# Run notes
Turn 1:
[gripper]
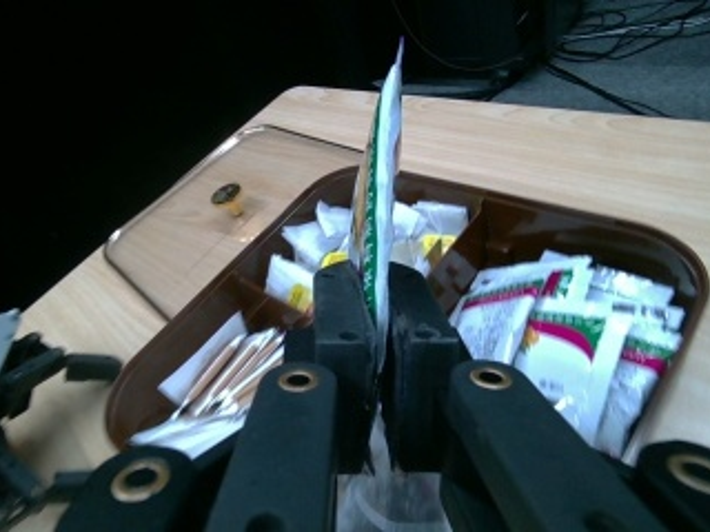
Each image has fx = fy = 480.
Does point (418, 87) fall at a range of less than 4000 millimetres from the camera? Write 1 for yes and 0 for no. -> 1
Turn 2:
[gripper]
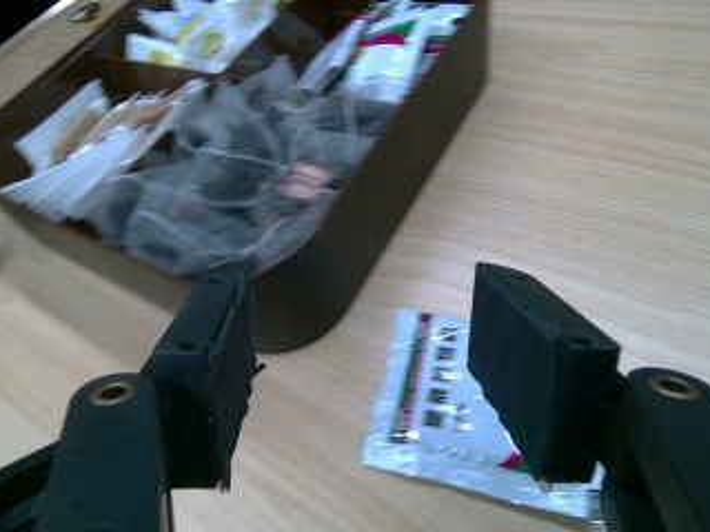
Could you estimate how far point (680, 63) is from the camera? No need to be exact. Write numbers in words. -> Two hundred eighty-three millimetres.
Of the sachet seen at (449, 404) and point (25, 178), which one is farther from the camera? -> Point (25, 178).
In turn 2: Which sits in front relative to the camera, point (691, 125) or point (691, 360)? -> Point (691, 360).
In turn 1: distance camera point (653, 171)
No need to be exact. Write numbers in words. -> Three hundred sixty-six millimetres.
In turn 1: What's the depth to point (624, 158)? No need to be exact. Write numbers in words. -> Three hundred eighty-four millimetres.
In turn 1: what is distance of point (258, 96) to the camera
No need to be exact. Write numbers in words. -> One thousand one hundred forty-eight millimetres.
